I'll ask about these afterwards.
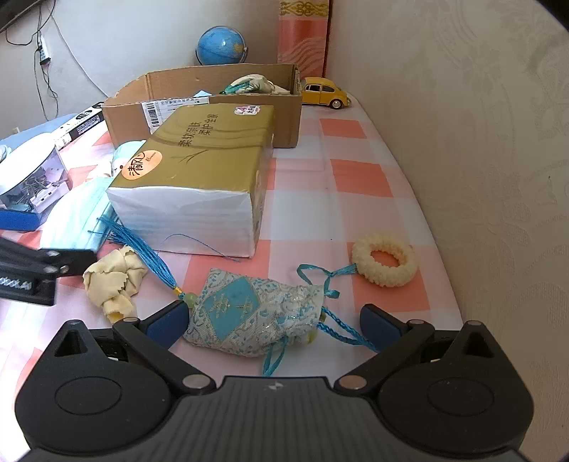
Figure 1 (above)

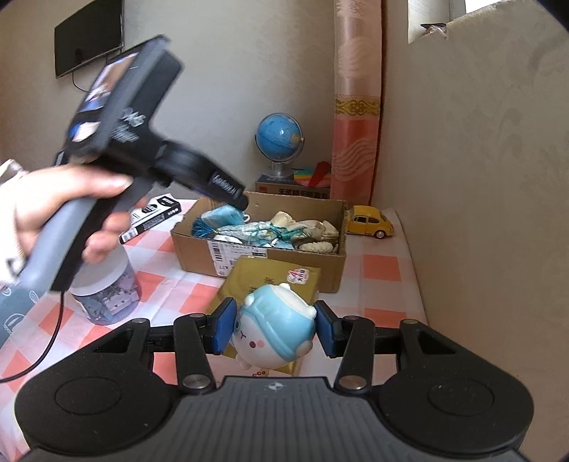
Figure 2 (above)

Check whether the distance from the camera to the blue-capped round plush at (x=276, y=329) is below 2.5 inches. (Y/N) N
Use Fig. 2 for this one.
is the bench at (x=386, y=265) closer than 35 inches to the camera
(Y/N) Y
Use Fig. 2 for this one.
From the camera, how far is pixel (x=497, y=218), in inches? 6.5 inches
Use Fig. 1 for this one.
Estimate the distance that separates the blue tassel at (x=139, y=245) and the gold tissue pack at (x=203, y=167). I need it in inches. 2.7 inches
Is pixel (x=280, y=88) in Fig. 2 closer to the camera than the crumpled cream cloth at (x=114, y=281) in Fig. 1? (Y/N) N
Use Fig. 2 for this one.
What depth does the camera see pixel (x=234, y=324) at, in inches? 5.0 inches
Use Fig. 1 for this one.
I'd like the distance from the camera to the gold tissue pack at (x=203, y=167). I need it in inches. 5.8 inches
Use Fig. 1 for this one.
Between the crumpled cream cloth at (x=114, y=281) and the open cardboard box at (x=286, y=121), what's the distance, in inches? 8.4 inches
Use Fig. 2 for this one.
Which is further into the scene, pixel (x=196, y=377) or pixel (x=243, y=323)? pixel (x=243, y=323)
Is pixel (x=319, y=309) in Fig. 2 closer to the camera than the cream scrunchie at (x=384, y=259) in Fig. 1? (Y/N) Y
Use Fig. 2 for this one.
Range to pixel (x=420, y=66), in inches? 13.2 inches
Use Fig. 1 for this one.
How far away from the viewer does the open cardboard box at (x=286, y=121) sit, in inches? 9.8 inches
